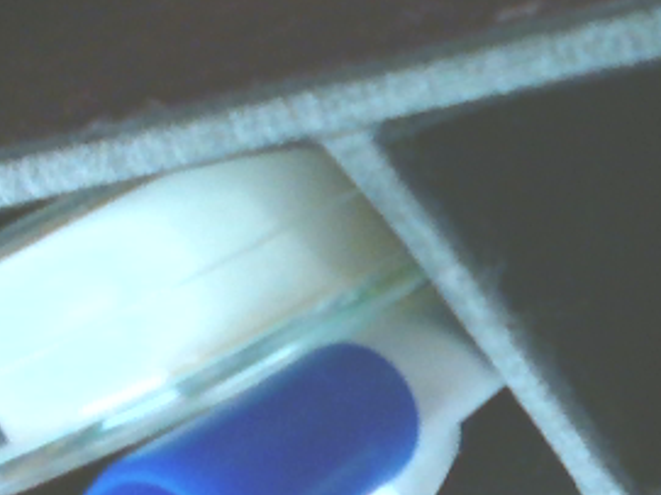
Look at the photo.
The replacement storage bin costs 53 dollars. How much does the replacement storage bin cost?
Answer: 53 dollars
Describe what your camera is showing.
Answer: A blurry close-up shows a blue rounded object and pale, shiny-edged items behind light grey edges that meet at an angle, with dark areas around them.
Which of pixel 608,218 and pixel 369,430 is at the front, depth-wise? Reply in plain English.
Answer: The nearer to the camera, of pixel 608,218 and pixel 369,430, is pixel 369,430.
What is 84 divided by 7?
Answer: It's 12.
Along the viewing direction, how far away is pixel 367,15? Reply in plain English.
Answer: Pixel 367,15 lies at roughly 6 in from the camera.
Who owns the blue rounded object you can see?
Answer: I can't tell from a photo.
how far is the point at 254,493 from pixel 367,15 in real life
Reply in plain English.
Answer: distance from pixel 367,15 to the point at 254,493 is roughly 2 in
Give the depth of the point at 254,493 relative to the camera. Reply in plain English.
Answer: Relative to the camera, the point at 254,493 sits at a depth of 5 in.
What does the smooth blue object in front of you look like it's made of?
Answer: It looks like it's made of plastic.
